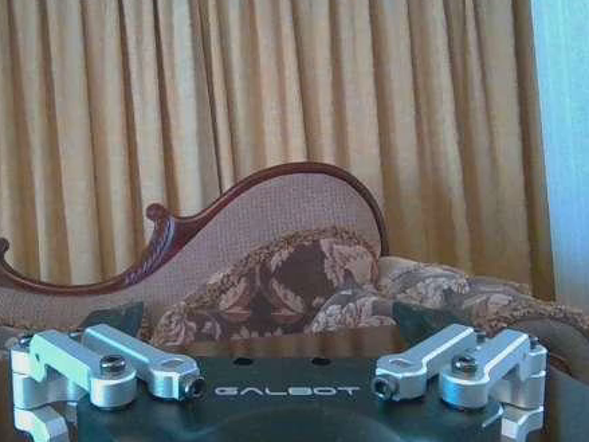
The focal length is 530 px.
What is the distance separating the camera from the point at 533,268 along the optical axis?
2.607 m

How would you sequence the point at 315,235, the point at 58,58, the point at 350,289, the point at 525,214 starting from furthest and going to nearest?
the point at 525,214, the point at 58,58, the point at 315,235, the point at 350,289

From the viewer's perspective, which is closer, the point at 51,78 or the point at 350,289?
the point at 350,289

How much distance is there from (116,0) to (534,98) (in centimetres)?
200.5

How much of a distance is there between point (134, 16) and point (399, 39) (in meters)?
1.229

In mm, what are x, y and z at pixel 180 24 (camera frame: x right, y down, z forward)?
(-509, -879, 2270)

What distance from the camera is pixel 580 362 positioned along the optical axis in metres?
1.093

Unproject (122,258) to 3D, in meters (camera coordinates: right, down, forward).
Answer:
(-0.774, 0.170, 2.321)

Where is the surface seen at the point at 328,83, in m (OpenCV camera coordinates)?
(0.155, -0.642, 2.453)

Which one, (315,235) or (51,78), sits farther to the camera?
(51,78)

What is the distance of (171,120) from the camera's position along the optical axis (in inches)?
90.03

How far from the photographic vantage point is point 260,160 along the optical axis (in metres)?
2.441

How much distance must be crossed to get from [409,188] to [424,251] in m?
0.302

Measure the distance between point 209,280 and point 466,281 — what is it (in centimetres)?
75.4

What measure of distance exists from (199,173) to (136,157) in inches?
11.69

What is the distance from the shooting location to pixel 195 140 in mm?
2289

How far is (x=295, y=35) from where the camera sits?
2.416 metres

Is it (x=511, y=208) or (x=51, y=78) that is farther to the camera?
(x=511, y=208)

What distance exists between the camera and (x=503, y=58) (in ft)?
8.392

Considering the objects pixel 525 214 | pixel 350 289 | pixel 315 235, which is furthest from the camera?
pixel 525 214

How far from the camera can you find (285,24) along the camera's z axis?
7.877 feet

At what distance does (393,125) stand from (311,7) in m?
0.674

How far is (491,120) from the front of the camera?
2.586 meters
